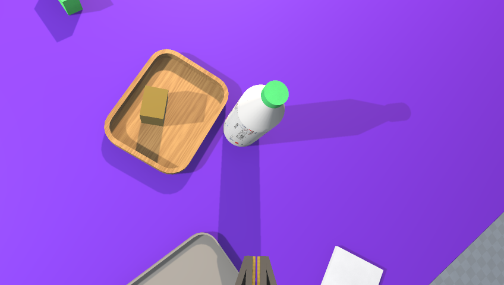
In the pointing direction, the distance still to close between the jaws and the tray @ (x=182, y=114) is 39 cm.
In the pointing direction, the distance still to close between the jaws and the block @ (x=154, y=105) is 35 cm.
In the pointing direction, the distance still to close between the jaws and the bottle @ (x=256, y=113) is 28 cm.
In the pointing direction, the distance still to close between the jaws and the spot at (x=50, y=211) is 25 cm.
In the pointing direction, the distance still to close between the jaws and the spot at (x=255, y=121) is 28 cm.
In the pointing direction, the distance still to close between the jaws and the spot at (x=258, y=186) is 35 cm.
